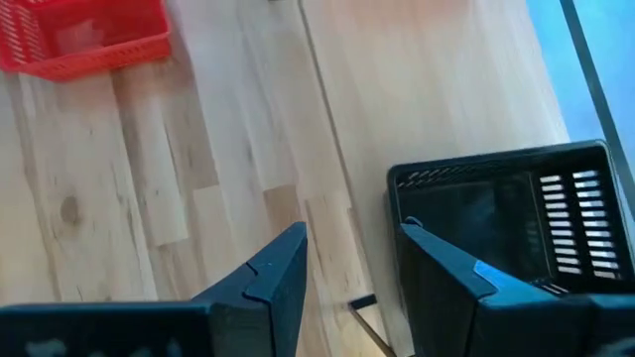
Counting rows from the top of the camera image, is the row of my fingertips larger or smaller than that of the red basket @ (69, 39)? larger
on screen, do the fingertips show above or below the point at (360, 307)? above
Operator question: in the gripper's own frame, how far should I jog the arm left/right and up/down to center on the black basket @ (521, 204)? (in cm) 15.4 to the right, then 5.6 down
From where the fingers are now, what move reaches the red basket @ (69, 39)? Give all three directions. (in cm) 29.2 to the left, then 7.8 up, then 29.0 forward
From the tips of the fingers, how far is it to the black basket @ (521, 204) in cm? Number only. 21.8
